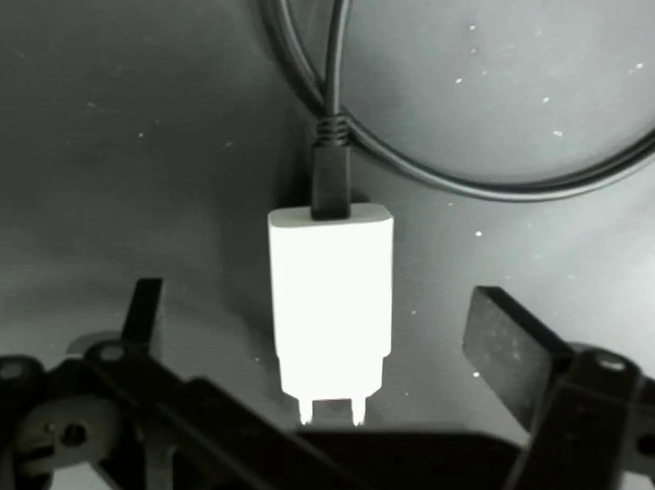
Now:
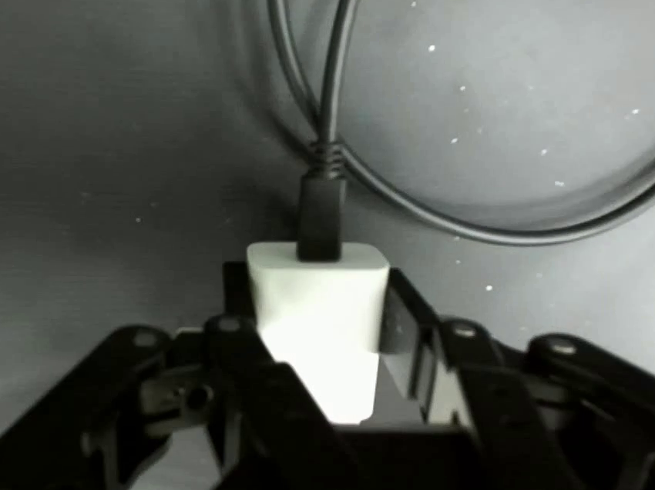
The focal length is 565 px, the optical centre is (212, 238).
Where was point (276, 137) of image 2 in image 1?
[283, 62]
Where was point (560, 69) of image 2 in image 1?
[570, 16]
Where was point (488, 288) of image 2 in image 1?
[478, 234]
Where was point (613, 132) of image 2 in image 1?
[615, 85]
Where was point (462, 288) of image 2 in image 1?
[453, 232]
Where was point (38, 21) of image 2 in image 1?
out of view
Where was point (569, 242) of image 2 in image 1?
[562, 194]
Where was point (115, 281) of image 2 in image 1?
[112, 197]
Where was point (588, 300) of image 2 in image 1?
[574, 254]
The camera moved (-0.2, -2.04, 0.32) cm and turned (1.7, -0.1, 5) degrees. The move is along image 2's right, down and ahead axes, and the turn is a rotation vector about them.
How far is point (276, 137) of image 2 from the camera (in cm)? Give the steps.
Same point in image 1: (283, 62)
Lens distortion: small
Without the rotation = (283, 62) rotated by (-1.7, 0.1, -5) degrees = (269, 75)
Disparity in y = 75 - 137 = -62 px
Pixels from centre = 75 - 238 = -163 px
Depth = (focal length * move down - pixels from centre * move ahead) / disparity = (565 * (-2.04) - (-163) * 0.32) / (-62) = (-1152.6 - (-52.16)) / (-62) = -1100.44 / (-62) = 17.7 cm
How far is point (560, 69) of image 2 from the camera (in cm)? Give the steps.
Same point in image 1: (570, 16)
Lens distortion: small
Without the rotation = (570, 16) rotated by (-1.7, 0.1, -5) degrees = (547, 5)
Disparity in y = 5 - 69 = -64 px
Pixels from centre = 5 - 238 = -233 px
Depth = (focal length * move down - pixels from centre * move ahead) / disparity = (565 * (-2.04) - (-233) * 0.32) / (-64) = (-1152.6 - (-74.56)) / (-64) = -1078.04 / (-64) = 16.8 cm
